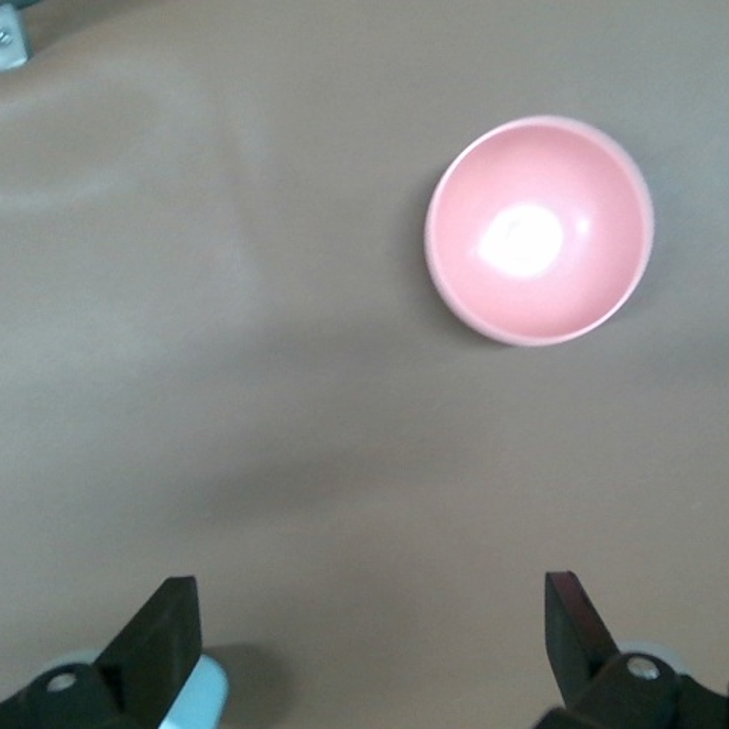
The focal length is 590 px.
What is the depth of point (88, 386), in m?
0.448
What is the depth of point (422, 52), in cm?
39.8
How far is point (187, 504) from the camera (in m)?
0.455
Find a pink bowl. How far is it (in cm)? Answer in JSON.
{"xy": [539, 216], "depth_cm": 39.3}
